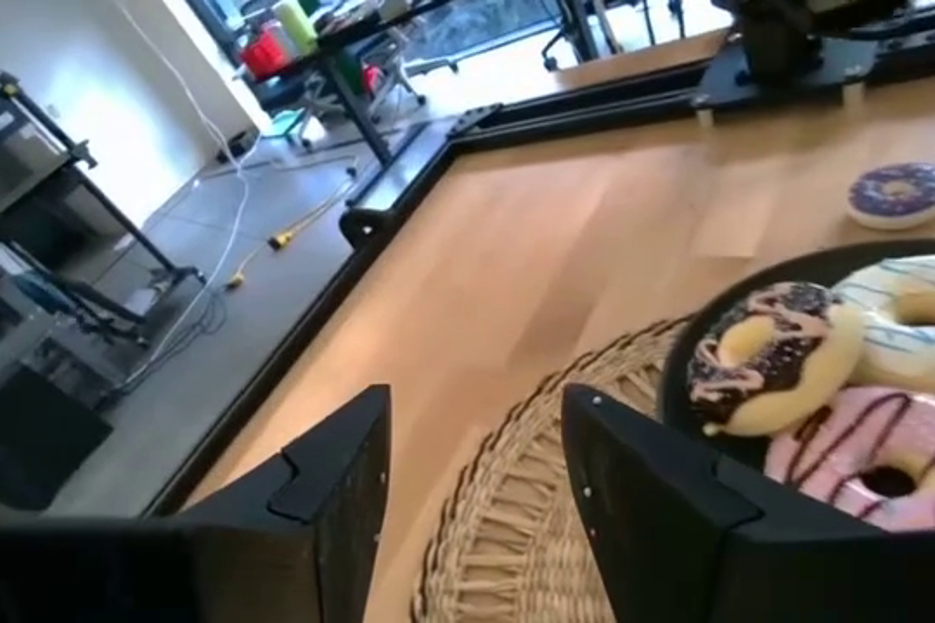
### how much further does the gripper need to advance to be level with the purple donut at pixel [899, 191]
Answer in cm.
24.7

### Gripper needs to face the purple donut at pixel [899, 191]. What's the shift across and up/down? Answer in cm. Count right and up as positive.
[28.3, 1.3]

